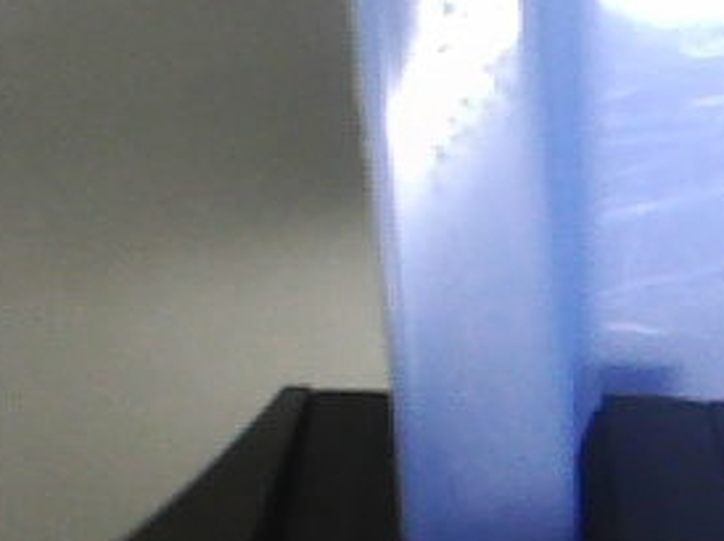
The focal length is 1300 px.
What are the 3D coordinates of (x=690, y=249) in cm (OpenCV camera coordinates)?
(3.3, -0.2, 12.8)

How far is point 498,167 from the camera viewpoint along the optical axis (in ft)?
0.286

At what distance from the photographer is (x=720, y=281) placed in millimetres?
129

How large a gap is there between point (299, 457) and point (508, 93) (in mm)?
34

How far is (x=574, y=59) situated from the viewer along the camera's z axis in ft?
0.401

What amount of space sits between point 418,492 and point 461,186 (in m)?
0.022

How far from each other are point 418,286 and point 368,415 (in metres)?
0.021

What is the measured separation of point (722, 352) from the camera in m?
0.131

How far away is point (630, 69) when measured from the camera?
0.122m

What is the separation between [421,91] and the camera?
85 millimetres

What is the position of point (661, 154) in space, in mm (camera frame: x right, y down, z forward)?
(29, -11, 125)

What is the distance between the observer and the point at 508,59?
84 millimetres

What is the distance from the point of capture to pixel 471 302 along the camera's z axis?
0.293 ft

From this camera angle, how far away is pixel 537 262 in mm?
89

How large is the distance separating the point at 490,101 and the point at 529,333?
0.054 ft

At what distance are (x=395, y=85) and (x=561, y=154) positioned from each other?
0.040 metres

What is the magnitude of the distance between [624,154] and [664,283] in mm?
14

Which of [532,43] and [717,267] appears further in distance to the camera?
[717,267]

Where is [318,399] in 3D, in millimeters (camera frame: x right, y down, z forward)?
(-4, 11, 110)
